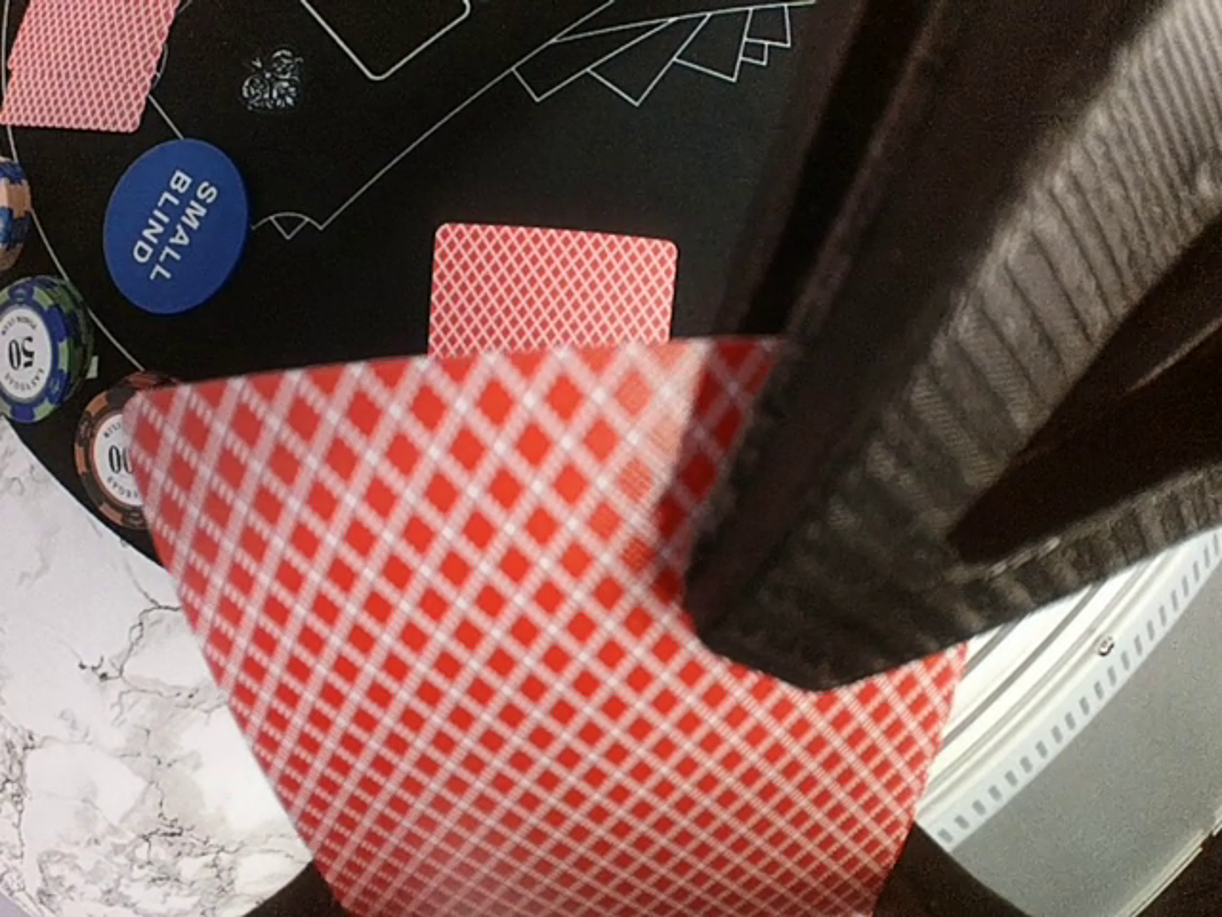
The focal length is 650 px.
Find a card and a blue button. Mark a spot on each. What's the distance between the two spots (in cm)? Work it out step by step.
Card: pixel (516, 287), depth ≈ 16.1 cm
Blue button: pixel (180, 205), depth ≈ 13.5 cm
Gap across the image ≈ 9.5 cm
Depth gap = 16.1 - 13.5 = 2.6 cm
Total distance = √(gap across the image² + depth gap²) = √(9.5² + 2.6²) = 9.8 cm
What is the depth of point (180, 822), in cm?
19.6
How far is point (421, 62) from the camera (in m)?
0.140
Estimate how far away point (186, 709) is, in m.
0.183
